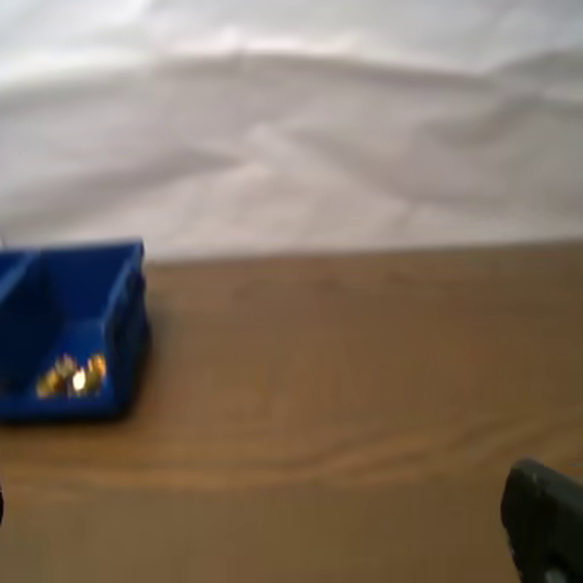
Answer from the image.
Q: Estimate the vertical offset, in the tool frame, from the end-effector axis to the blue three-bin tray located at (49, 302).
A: Down by 15.9 centimeters
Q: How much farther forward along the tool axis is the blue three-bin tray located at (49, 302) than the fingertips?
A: 34.4 centimeters
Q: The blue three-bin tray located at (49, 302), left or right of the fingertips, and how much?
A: Left by 19.4 centimeters
